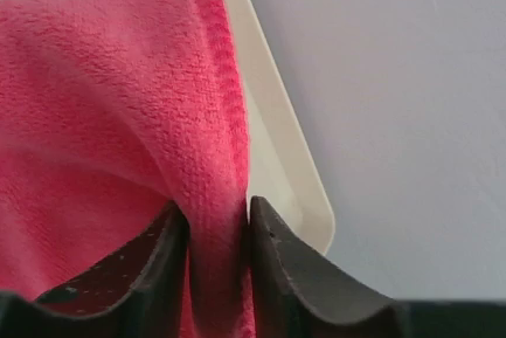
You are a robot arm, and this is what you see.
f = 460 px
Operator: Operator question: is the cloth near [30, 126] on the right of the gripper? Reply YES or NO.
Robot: NO
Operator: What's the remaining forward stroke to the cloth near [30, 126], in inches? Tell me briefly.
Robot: The gripper's remaining advance to be level with the cloth near [30, 126] is 0.5 inches.
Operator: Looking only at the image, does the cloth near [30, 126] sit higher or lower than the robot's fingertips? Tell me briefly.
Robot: The cloth near [30, 126] is higher in the image.
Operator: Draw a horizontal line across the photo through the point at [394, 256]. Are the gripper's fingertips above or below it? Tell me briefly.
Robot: The gripper's fingertips appear above the point at [394, 256] in the photo.
